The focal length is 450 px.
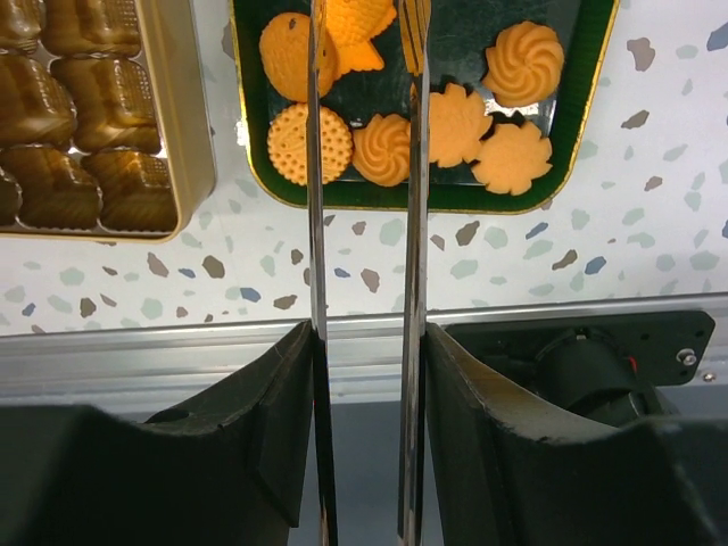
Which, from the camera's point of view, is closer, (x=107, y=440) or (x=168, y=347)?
(x=107, y=440)

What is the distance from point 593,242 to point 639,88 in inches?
3.88

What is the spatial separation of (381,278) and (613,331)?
7.11 inches

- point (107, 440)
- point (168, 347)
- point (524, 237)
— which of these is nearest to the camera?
point (107, 440)

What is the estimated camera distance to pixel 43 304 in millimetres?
335

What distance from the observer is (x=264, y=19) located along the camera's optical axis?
8.95 inches

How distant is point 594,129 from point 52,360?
0.44 metres

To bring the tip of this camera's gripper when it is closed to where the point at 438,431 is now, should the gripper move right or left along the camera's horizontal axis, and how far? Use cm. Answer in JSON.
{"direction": "right", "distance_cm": 1.8}

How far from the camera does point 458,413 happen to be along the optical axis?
86 millimetres

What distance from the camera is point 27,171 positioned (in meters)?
0.24

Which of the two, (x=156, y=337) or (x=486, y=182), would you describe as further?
(x=156, y=337)

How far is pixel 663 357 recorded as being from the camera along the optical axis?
346 millimetres

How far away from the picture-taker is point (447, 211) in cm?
26.5

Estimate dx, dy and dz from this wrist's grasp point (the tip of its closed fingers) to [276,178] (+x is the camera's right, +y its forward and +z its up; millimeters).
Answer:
(-55, 113, 78)

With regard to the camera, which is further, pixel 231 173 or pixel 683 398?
pixel 683 398

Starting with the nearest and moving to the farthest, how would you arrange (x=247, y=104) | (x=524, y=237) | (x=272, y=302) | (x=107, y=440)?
(x=107, y=440) → (x=247, y=104) → (x=524, y=237) → (x=272, y=302)

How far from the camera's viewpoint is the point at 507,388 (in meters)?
0.09

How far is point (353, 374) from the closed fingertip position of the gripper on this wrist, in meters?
0.23

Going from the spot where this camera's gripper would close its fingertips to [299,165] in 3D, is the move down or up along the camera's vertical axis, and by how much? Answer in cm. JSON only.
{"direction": "up", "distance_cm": 8.4}

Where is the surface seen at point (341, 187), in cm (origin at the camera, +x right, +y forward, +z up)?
(-1.9, 27.3, 5.7)

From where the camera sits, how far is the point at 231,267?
315mm

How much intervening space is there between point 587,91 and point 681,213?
0.12m

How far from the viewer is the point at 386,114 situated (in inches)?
9.99

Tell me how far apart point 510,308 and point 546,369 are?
0.05 metres

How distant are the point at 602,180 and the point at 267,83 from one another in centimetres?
20.9

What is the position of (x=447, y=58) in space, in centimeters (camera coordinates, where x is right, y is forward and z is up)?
(4.0, 23.9, 11.9)

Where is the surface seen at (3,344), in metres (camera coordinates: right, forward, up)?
(-0.298, 0.357, -0.052)
